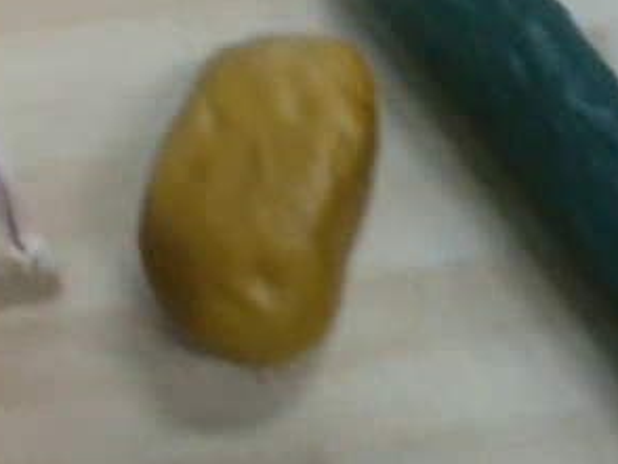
<question>Compute the depth of the spot at <551, 160> in camera coordinates.</question>
<answer>33.9 centimeters</answer>
<question>What is the distance between the spot at <532, 387> and the spot at <223, 202>, measured point to point?</question>
<answer>10.2 centimeters</answer>
<question>From this vantage point, how far off is the spot at <169, 152>?</question>
<answer>33.2 centimeters</answer>
<question>Along the viewing direction, how far away is the spot at <364, 425>?</question>
<answer>34.7 centimeters</answer>
<question>From this vantage point, how far off is the spot at <171, 97>?</question>
<answer>39.2 centimeters</answer>
<question>The spot at <299, 64> — depth?</question>
<answer>33.9 centimeters</answer>
<question>Along the viewing direction, how far away is the spot at <532, 387>?</question>
<answer>35.1 centimeters</answer>
